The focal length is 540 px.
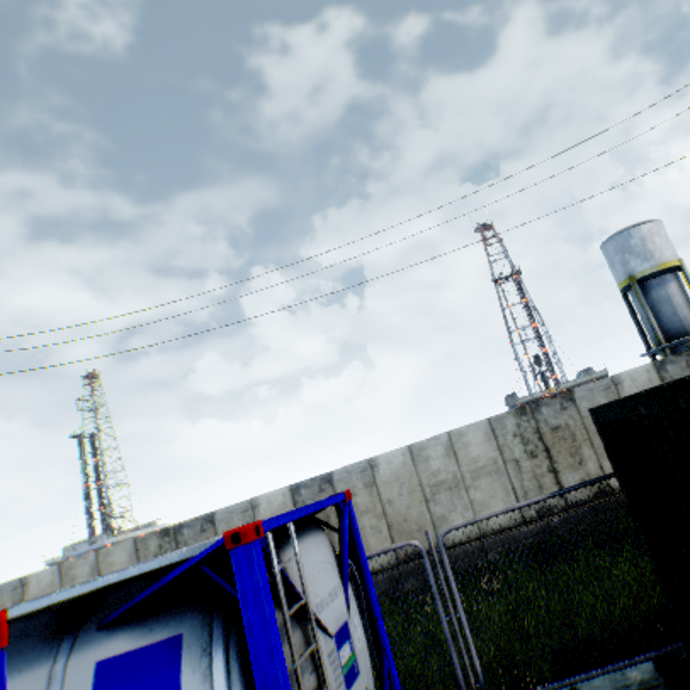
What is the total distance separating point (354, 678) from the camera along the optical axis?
5.62 meters

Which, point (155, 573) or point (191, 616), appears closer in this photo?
point (191, 616)

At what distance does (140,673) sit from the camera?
481cm

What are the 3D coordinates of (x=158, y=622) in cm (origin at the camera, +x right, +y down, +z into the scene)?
(-146, 224, 499)

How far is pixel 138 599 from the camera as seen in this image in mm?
5048

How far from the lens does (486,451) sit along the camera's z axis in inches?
602

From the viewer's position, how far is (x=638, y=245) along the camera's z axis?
31.0m

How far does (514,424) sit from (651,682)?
30.5 feet

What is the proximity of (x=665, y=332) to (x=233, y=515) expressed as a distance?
2684 cm

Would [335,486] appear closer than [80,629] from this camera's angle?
No

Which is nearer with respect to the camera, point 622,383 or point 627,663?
point 627,663

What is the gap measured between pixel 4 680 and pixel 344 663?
375cm

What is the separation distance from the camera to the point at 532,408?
49.5 feet

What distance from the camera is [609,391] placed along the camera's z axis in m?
14.6

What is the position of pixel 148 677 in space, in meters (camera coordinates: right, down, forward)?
(-1.45, 2.53, 4.76)

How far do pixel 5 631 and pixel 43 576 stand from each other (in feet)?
60.5

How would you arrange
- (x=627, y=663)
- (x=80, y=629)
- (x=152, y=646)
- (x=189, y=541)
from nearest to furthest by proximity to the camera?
1. (x=152, y=646)
2. (x=80, y=629)
3. (x=627, y=663)
4. (x=189, y=541)

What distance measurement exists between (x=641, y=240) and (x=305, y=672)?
33.3 m

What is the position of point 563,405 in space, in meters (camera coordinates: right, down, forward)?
(6.23, 1.69, 14.87)

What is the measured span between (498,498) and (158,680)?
11.9 meters

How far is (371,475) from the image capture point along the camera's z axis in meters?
16.1

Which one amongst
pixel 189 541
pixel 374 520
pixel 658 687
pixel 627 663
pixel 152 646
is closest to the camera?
pixel 152 646

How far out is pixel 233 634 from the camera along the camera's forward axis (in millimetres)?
4665
